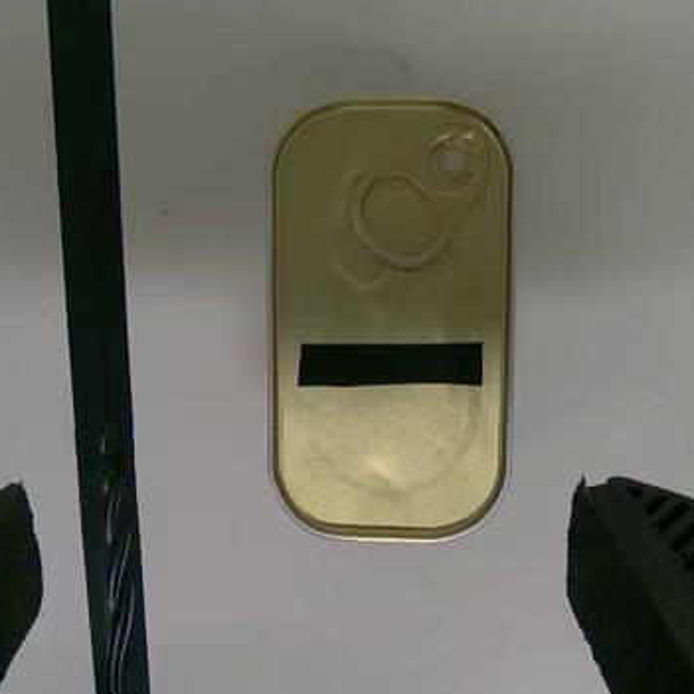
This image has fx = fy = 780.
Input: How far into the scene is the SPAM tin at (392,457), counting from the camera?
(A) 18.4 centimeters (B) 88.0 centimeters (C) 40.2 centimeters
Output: A
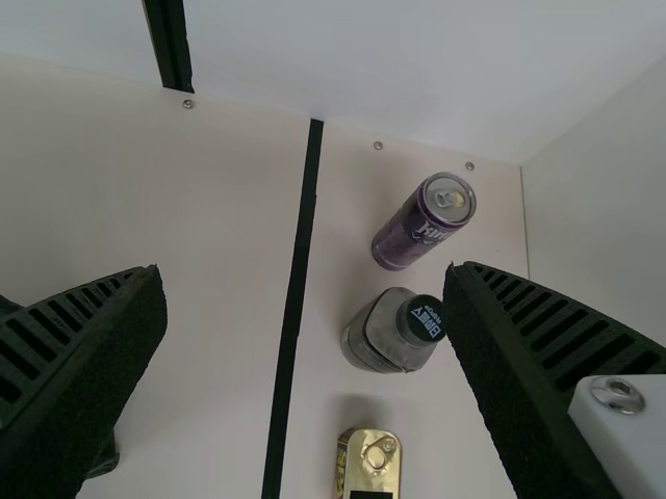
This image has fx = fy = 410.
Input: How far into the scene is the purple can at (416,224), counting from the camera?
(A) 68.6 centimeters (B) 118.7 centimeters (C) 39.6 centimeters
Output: C
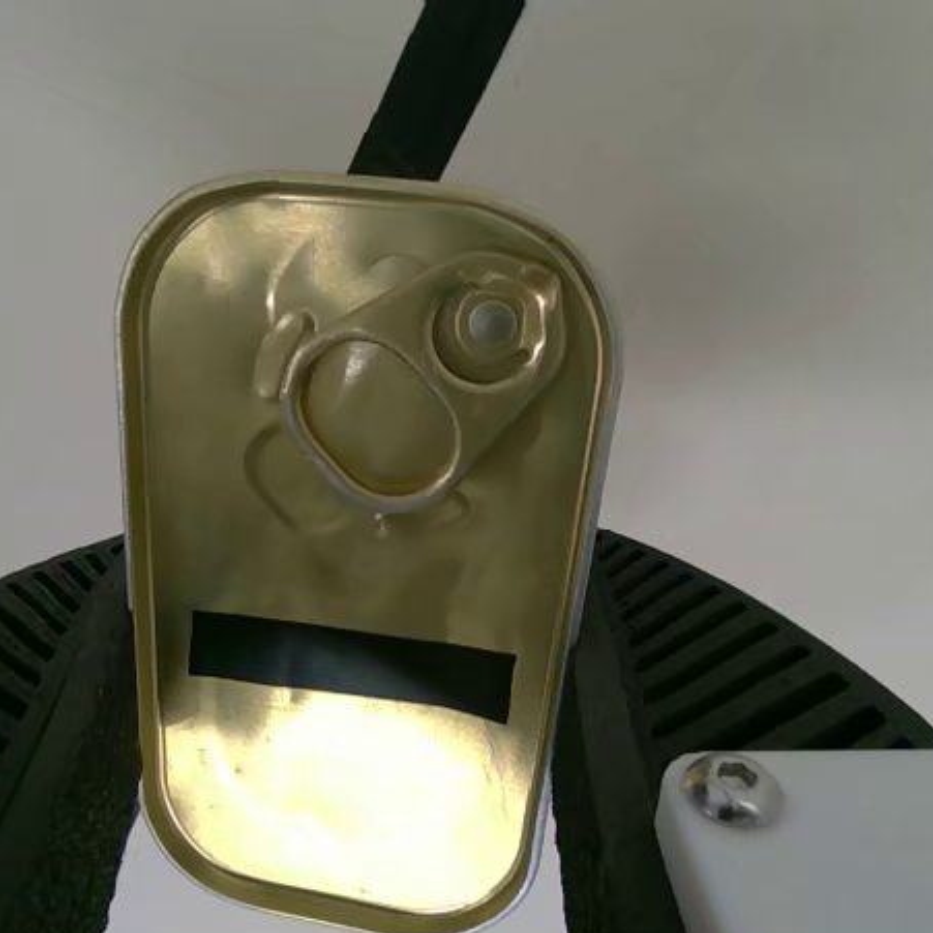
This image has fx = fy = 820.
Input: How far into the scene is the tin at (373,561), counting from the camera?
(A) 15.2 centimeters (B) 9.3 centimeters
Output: B
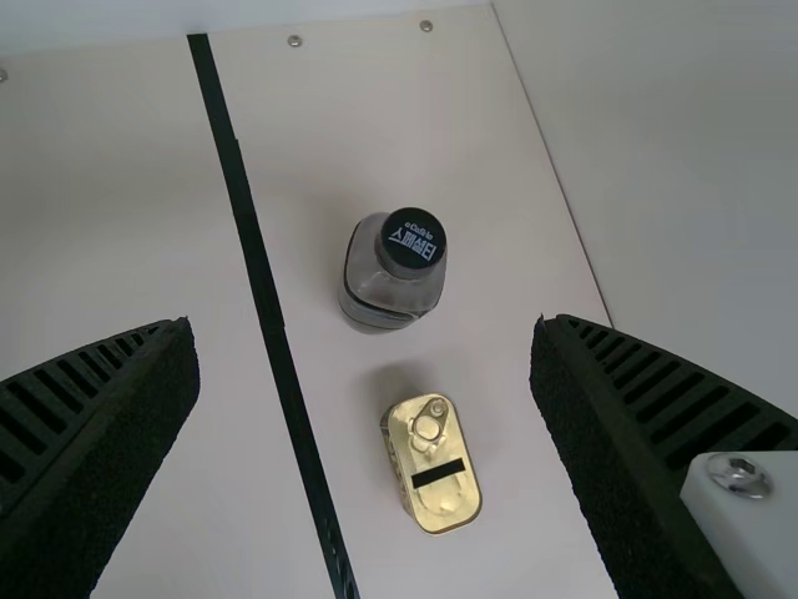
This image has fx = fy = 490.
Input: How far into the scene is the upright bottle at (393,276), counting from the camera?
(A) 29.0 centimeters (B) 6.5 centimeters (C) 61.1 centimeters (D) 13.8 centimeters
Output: A
